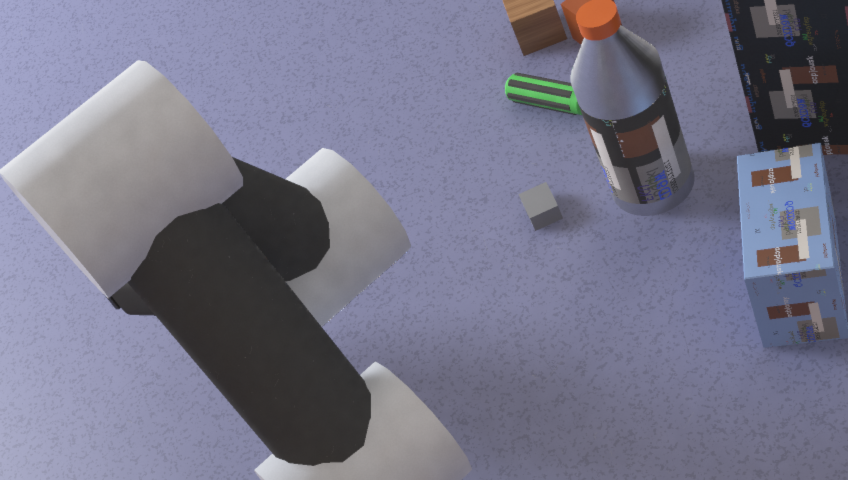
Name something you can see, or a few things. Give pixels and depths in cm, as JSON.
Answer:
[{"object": "block", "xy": [540, 206], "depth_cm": 115.5}, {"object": "screwdriver", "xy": [542, 93], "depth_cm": 123.0}]

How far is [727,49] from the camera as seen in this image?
4.003ft

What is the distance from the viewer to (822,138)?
43.16 inches

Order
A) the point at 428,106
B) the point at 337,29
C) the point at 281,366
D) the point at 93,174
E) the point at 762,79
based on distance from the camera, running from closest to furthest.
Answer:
1. the point at 93,174
2. the point at 281,366
3. the point at 762,79
4. the point at 428,106
5. the point at 337,29

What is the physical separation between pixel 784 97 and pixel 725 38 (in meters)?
0.171

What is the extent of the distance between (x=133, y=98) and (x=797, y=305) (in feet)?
1.585

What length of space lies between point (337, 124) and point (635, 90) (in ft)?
1.239

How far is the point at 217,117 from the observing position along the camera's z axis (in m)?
1.397

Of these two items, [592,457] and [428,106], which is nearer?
[592,457]

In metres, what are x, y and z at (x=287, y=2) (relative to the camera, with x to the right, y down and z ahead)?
(-0.142, -0.247, 1.480)

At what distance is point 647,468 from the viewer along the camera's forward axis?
988 mm

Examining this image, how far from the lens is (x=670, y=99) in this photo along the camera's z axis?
1073mm

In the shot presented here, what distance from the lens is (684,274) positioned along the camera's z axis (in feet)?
3.554

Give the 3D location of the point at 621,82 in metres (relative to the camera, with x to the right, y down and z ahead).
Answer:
(0.143, -0.114, 1.032)

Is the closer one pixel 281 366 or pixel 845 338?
pixel 281 366

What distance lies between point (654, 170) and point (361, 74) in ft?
1.232

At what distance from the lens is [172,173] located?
0.746m

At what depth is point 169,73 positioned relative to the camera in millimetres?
1470
